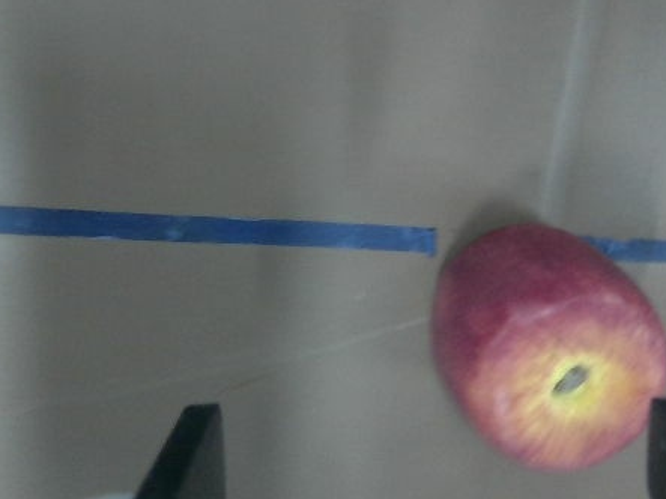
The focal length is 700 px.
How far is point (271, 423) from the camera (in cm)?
27.0
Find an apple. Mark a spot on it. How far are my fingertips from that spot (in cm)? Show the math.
Where the fingertips would meet: pixel (430, 416), depth ≈ 16.0 cm
Apple: pixel (550, 347), depth ≈ 20.3 cm
Forward = object depth - fingertip depth = 20.3 - 16.0 = 4.3 cm
Right of the fingertips ≈ 3.8 cm
Down from the fingertips ≈ -0.5 cm
Total distance = √(forward² + right² + down²) = √(4.3² + 3.8² + (-0.5)²) = 5.8 cm
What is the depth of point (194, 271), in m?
0.245
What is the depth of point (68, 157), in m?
0.226
